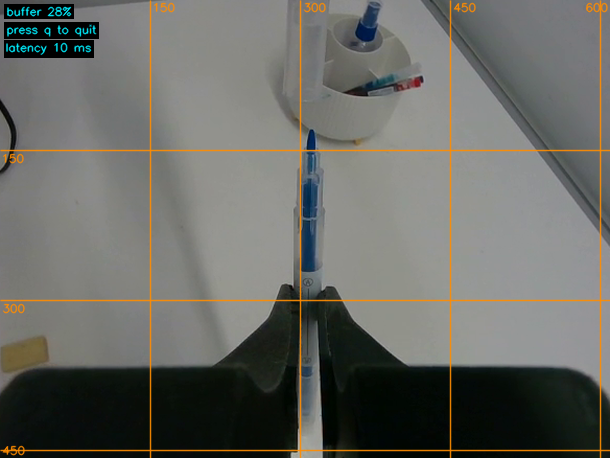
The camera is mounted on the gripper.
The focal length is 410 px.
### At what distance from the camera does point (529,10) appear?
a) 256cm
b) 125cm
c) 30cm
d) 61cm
d

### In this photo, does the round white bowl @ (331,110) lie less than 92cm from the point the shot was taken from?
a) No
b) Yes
b

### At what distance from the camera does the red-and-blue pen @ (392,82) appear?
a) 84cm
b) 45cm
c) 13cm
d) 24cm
b

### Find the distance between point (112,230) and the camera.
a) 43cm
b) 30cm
a

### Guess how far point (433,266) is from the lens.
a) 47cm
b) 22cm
a

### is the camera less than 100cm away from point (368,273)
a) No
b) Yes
b

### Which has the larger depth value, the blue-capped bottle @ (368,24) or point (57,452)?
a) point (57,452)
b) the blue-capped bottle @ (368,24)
b

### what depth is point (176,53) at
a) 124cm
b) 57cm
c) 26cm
b

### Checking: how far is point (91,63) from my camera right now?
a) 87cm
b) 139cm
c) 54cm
c

